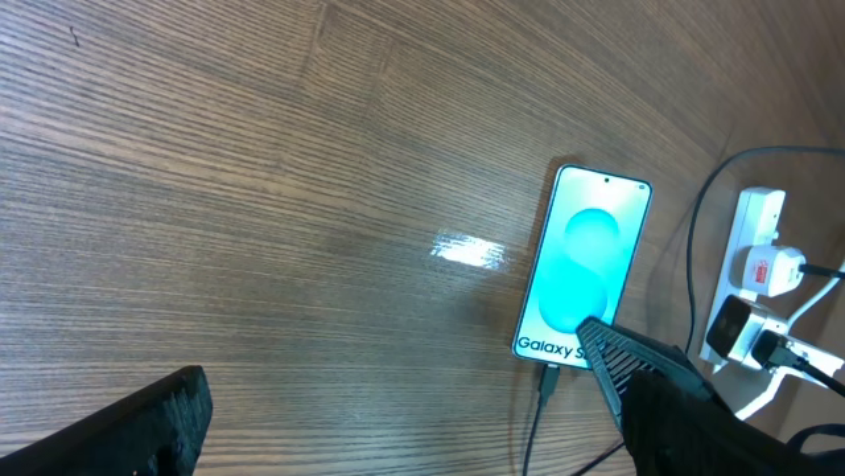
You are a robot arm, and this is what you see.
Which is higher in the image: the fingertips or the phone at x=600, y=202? the phone at x=600, y=202
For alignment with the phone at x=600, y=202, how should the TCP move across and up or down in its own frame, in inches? right: 5.1 in; down: 1.6 in
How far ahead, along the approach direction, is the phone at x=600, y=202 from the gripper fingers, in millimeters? approx. 219 mm
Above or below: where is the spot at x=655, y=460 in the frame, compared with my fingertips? below
